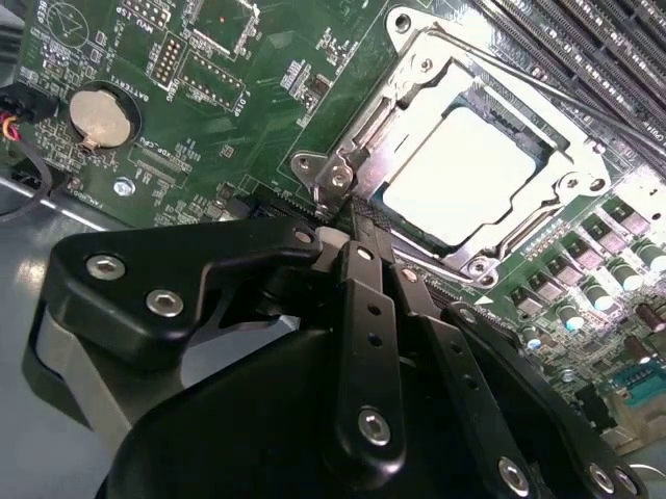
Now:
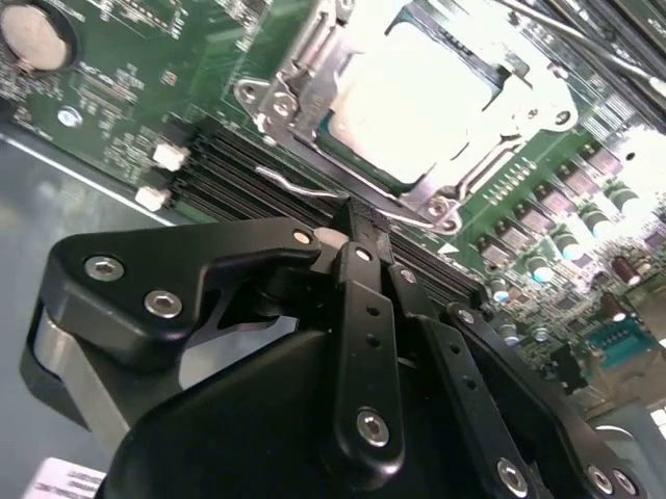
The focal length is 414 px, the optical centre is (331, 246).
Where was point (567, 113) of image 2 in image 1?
[601, 181]
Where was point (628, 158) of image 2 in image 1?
[653, 218]
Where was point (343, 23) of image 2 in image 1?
[404, 107]
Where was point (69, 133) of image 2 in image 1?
[121, 202]
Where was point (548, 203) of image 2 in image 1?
[583, 260]
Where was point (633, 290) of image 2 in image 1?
[655, 334]
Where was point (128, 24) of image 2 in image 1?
[191, 104]
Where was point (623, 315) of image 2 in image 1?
[647, 357]
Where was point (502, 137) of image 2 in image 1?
[542, 203]
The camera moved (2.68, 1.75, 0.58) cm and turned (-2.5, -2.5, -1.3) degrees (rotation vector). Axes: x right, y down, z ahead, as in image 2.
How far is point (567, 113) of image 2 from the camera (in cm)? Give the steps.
Same point in image 1: (601, 181)
Lens distortion: small
Without the rotation = (601, 181) rotated by (2.5, 2.5, 1.3) degrees = (631, 167)
Shift in x = 631 - 567 = 64 px
Pixels from centre = 631 - 331 = 300 px
Depth = (focal length * move right - pixels from centre * move ahead) / shift = (414 * 2.68 - 300 * 0.58) / 64 = (1109.52 - 174) / 64 = 935.52 / 64 = 14.6 cm
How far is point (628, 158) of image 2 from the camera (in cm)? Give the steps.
Same point in image 1: (653, 218)
Lens distortion: small
Without the rotation = (653, 218) rotated by (2.5, 2.5, 1.3) degrees = (685, 206)
Shift in x = 685 - 628 = 57 px
Pixels from centre = 685 - 331 = 354 px
Depth = (focal length * move right - pixels from centre * move ahead) / shift = (414 * 2.68 - 354 * 0.58) / 57 = (1109.52 - 205.32) / 57 = 904.2 / 57 = 15.9 cm
